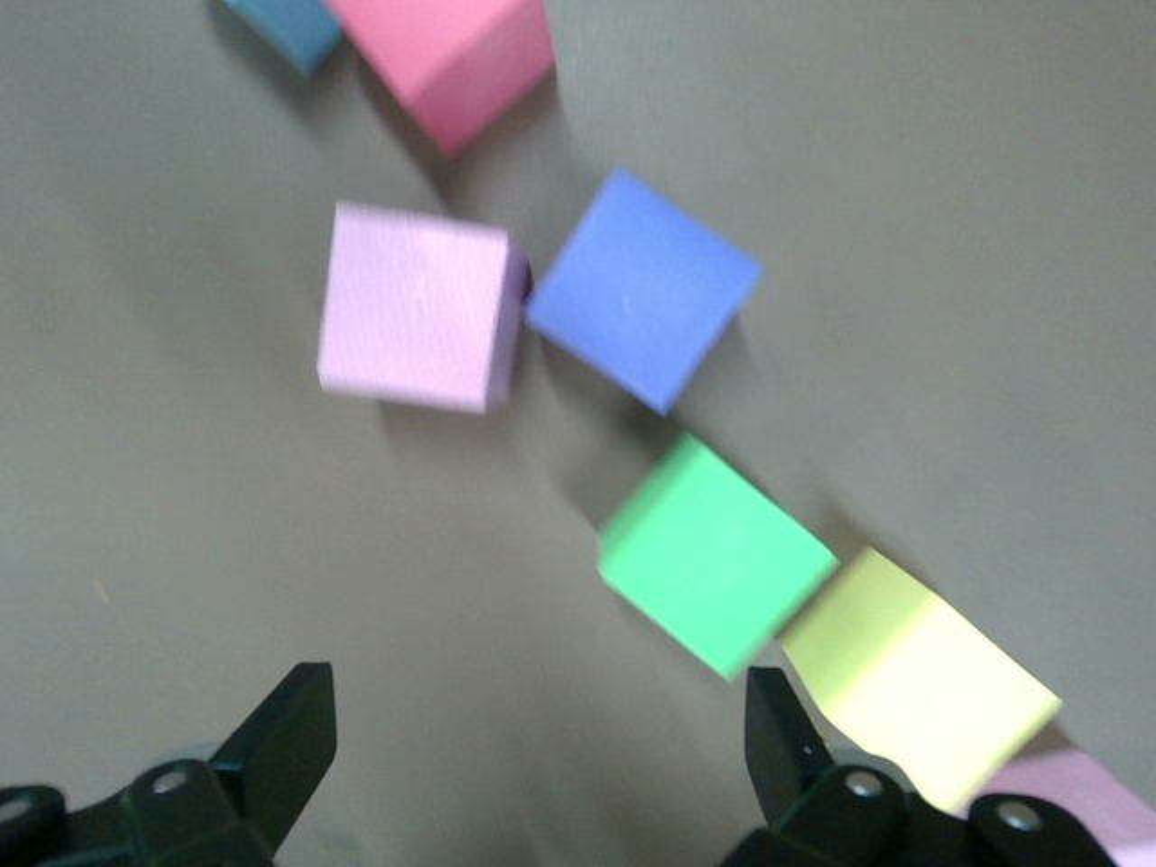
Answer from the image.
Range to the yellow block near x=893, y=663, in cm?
about 25.0 cm
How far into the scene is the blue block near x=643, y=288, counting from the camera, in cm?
about 24.0 cm
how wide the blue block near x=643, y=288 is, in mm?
about 61 mm
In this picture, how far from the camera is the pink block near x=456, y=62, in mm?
about 237 mm
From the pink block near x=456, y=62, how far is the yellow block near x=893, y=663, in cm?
about 26.1 cm
